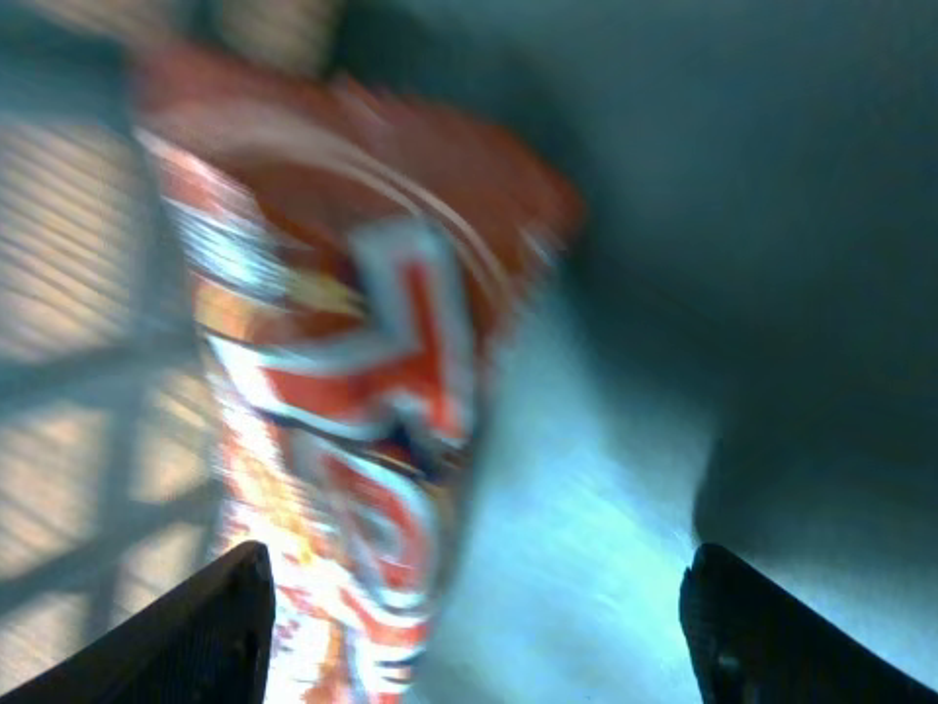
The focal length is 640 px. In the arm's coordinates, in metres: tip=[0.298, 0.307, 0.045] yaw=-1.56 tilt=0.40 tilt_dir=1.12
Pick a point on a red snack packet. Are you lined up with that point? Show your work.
Red snack packet: at (376, 218)
Going straight down, the gripper lands at: (513, 511)
Gap right in the picture ≈ -0.007 m
Gap up in the picture ≈ 0.053 m
Picture right, in the arm's axes = (cos(yaw), sin(yaw)) = (cos(-1.56), sin(-1.56)) = (0.011, -1.000)
Picture up, in the arm's axes = (-sin(yaw), cos(yaw)) = (1.000, 0.011)
Move = gap right × picture right + gap up × picture up = -0.007 × (0.011, -1.000) + 0.053 × (1.000, 0.011) = (0.053, 0.008) m
Goal = tip + move = (0.298, 0.307) + (0.053, 0.008) = (0.351, 0.315) m
Distance to move = √(0.053² + 0.008²) = 0.054 m
Lined up (within 0.02 m)? 0.054 ≥ 0.02, so no
